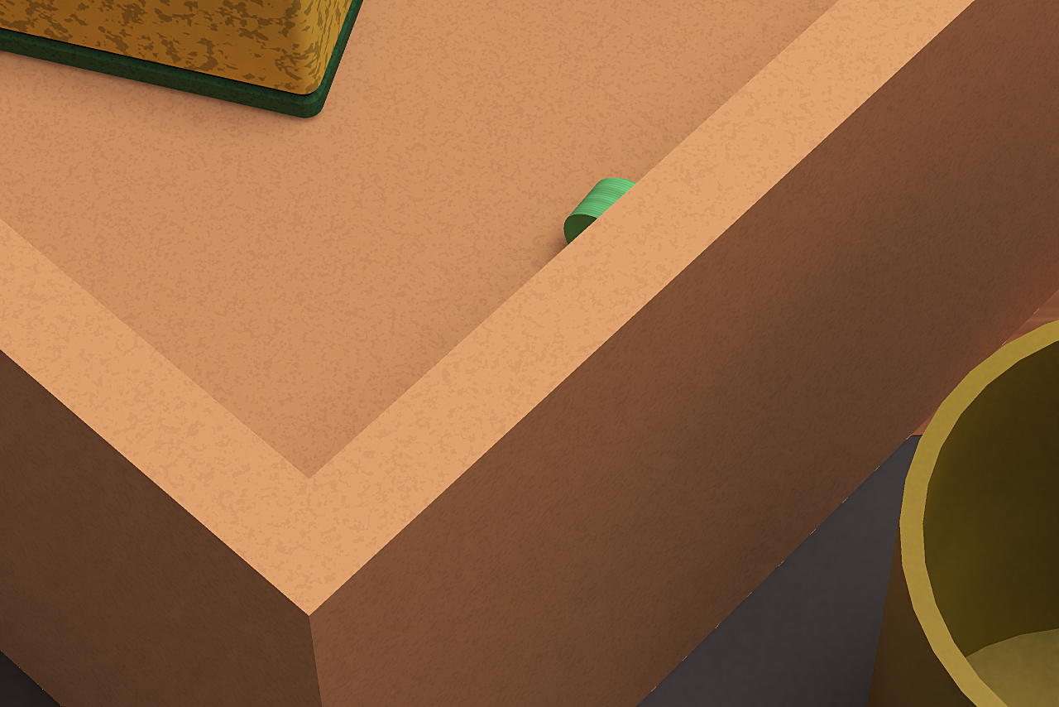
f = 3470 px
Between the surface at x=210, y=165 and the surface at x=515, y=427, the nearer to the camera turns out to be the surface at x=515, y=427.
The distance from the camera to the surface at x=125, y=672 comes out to 502 mm.
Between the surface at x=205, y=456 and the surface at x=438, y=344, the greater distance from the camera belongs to the surface at x=438, y=344.
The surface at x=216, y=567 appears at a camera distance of 434 mm.
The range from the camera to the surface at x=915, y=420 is 566 mm.
